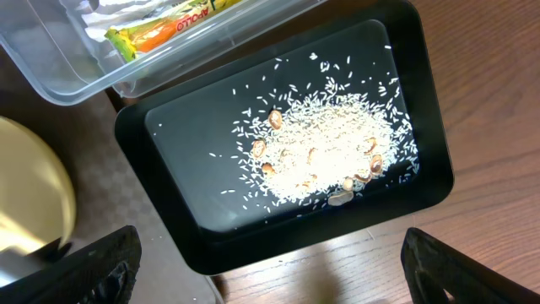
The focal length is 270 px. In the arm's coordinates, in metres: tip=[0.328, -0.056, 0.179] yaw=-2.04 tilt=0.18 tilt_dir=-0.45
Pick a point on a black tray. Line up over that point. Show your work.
Black tray: at (170, 133)
Where the gripper would land: (269, 138)
Offset right in the picture ≈ -0.102 m
Offset up in the picture ≈ 0.004 m
Picture right, in the arm's axes = (cos(yaw), sin(yaw)) = (cos(-2.04), sin(-2.04)) = (-0.452, -0.892)
Picture up, in the arm's axes = (-sin(yaw), cos(yaw)) = (0.892, -0.452)
Move = offset right × picture right + offset up × picture up = -0.102 × (-0.452, -0.892) + 0.004 × (0.892, -0.452) = (0.050, 0.089) m
Target = tip + move = (0.328, -0.056) + (0.050, 0.089) = (0.378, 0.033) m
Length of the move = √(0.050² + 0.089²) = 0.102 m
Lined up already (within 0.02 m)? 0.102 ≥ 0.02, so no
